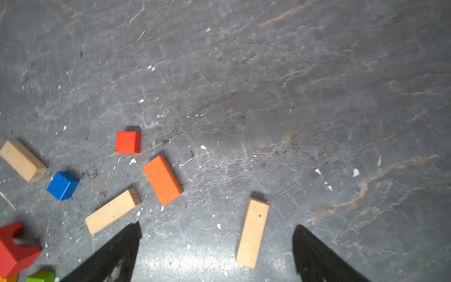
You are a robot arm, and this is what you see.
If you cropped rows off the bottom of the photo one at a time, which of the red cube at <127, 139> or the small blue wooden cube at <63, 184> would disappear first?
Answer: the small blue wooden cube
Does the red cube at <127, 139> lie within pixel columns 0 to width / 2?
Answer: yes
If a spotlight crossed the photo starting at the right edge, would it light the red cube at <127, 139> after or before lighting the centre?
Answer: after
